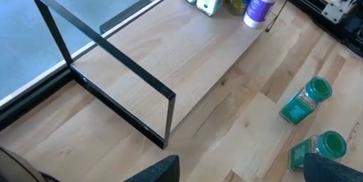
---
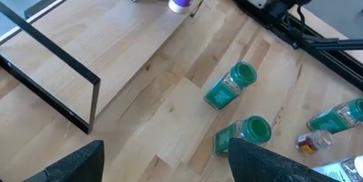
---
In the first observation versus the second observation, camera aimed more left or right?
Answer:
left
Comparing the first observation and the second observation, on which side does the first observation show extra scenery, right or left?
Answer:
left
